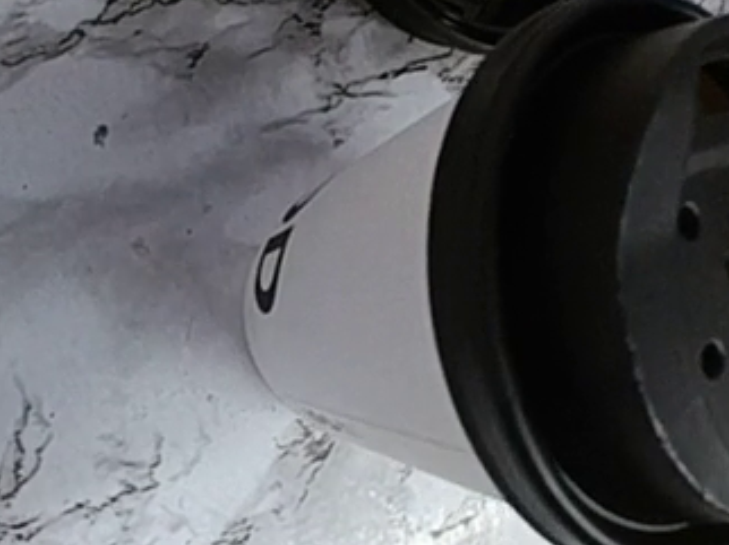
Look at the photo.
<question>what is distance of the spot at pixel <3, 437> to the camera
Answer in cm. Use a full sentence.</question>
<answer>In camera coordinates, the spot at pixel <3, 437> has a depth of 15.3 cm.</answer>
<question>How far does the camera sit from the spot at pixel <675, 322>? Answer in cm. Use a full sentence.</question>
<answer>Seen from the camera, the spot at pixel <675, 322> lies at a depth of 8.1 cm.</answer>
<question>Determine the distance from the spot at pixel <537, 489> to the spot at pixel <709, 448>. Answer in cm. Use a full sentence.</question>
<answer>The Euclidean distance from the spot at pixel <537, 489> to the spot at pixel <709, 448> measures 2.1 cm.</answer>
